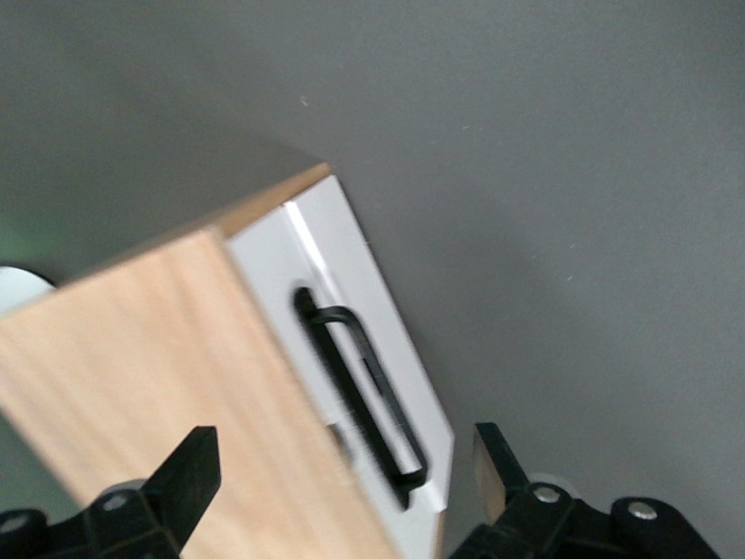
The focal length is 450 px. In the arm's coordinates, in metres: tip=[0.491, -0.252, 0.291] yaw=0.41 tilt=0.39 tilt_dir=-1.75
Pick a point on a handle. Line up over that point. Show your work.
Handle: at (317, 319)
Spot straight below the gripper: (434, 227)
Gap right in the image ≈ -0.063 m
Gap up in the image ≈ -0.024 m
Image right, in the arm's axes = (cos(yaw), sin(yaw)) = (cos(0.41), sin(0.41)) = (0.917, 0.399)
Image up, in the arm's axes = (-sin(yaw), cos(yaw)) = (-0.399, 0.917)
Move = gap right × image right + gap up × image up = -0.063 × (0.917, 0.399) + (-0.024) × (-0.399, 0.917) = (-0.048, -0.047) m
Goal = tip + move = (0.491, -0.252) + (-0.048, -0.047) = (0.443, -0.299) m
Distance to move = √((-0.048)² + (-0.047)²) = 0.067 m
Lined up to begin with (within 0.02 m)? 0.067 ≥ 0.02, so no
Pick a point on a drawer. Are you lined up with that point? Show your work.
Drawer: at (309, 245)
Spot straight below the gripper: (434, 227)
Gap right in the image ≈ -0.082 m
Gap up in the image ≈ 0.015 m (measured in the arm's xy plane; from this camera angle, the point appears below the landing spot)
Image right, in the arm's axes = (cos(yaw), sin(yaw)) = (cos(0.41), sin(0.41)) = (0.917, 0.399)
Image up, in the arm's axes = (-sin(yaw), cos(yaw)) = (-0.399, 0.917)
Move = gap right × image right + gap up × image up = -0.082 × (0.917, 0.399) + 0.015 × (-0.399, 0.917) = (-0.081, -0.019) m
Goal = tip + move = (0.491, -0.252) + (-0.081, -0.019) = (0.410, -0.271) m
Distance to move = √((-0.081)² + (-0.019)²) = 0.083 m
Lined up (within 0.02 m)? 0.083 ≥ 0.02, so no
